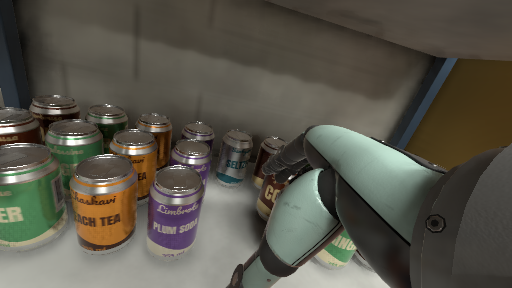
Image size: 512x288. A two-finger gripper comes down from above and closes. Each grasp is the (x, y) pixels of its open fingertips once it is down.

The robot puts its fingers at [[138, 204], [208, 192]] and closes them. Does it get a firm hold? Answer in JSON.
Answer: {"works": true}

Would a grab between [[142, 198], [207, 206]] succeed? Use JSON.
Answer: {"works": true}

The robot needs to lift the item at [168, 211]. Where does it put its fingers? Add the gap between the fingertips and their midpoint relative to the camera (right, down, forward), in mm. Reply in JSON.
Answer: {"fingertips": [[139, 198], [211, 199]], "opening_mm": 87, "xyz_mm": [-101, 70, 266]}

